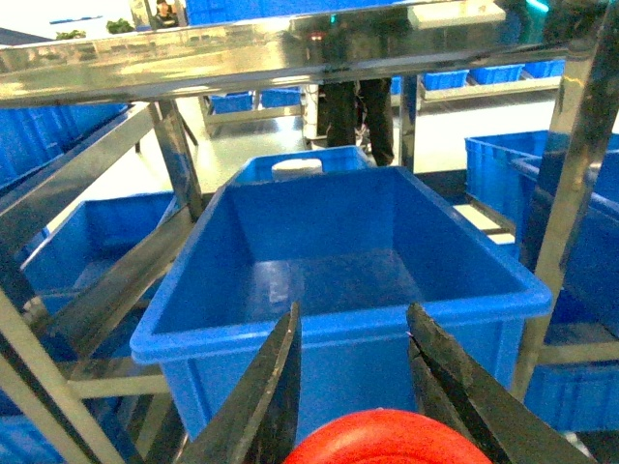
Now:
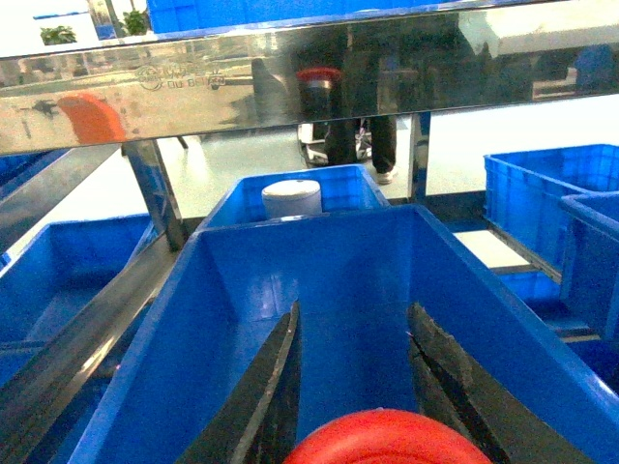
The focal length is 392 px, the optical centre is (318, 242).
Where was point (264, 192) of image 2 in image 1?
[274, 168]
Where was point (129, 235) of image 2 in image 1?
[154, 210]
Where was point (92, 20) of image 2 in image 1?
[133, 22]
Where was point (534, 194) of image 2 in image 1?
[501, 166]
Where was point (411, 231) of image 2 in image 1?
[393, 187]
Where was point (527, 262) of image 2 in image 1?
[498, 226]
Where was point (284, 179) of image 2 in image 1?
[291, 158]
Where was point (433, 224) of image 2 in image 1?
[412, 180]
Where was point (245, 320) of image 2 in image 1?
[259, 262]
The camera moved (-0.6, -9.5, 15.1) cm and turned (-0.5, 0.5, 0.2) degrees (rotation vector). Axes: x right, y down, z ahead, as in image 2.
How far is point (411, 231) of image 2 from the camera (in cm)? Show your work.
Same point in image 1: (393, 187)
Lens distortion: small
With the camera's turn undone = (393, 187) rotated by (0.5, -0.5, -0.2) degrees = (389, 183)
Parallax in y = 183 - 231 = -48 px
Pixels from centre = 183 - 242 = -59 px
Depth = (focal length * move down - pixels from centre * move ahead) / parallax = (392 * (-9.5) - (-59) * 15.1) / (-48) = (-3724 - (-890.9)) / (-48) = -2833.1 / (-48) = 59.0 cm
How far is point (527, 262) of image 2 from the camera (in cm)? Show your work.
Same point in image 1: (498, 226)
Lens distortion: small
With the camera's turn undone = (498, 226) rotated by (0.5, -0.5, -0.2) degrees = (494, 222)
Parallax in y = 222 - 262 = -40 px
Pixels from centre = 222 - 242 = -20 px
Depth = (focal length * move down - pixels from centre * move ahead) / parallax = (392 * (-9.5) - (-20) * 15.1) / (-40) = (-3724 - (-302)) / (-40) = -3422 / (-40) = 85.5 cm
